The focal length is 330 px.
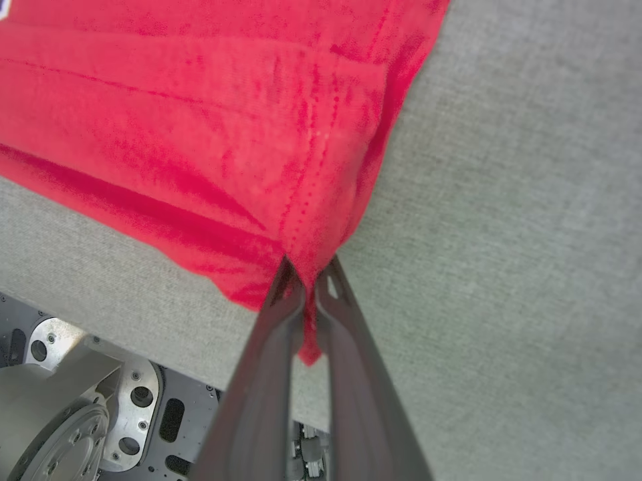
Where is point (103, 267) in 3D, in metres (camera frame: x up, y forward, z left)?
(-0.011, 0.129, 0.089)

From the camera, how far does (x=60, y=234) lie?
12.8cm

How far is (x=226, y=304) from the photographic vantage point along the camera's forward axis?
0.12m

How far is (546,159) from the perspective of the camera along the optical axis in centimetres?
9.8

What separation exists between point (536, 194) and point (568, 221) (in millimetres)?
14

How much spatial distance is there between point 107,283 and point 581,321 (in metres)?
0.17

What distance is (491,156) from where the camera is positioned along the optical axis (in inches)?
3.91

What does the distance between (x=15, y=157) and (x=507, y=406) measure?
203 mm

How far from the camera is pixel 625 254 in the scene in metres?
0.10

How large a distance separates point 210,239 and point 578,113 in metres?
0.12

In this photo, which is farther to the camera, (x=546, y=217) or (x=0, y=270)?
(x=0, y=270)

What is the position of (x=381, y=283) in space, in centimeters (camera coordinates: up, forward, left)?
(-1.5, 11.2, -2.0)

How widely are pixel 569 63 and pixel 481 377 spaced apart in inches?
4.04

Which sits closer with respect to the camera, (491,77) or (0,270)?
(491,77)

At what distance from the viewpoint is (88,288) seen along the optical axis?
0.13 metres

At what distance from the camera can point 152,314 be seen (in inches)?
5.13

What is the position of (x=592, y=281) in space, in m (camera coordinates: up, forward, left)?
(-0.013, 0.105, -0.086)

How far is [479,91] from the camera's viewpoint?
0.314ft

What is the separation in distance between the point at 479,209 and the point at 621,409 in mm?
91

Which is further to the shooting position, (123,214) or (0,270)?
(0,270)

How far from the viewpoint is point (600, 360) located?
0.11 m
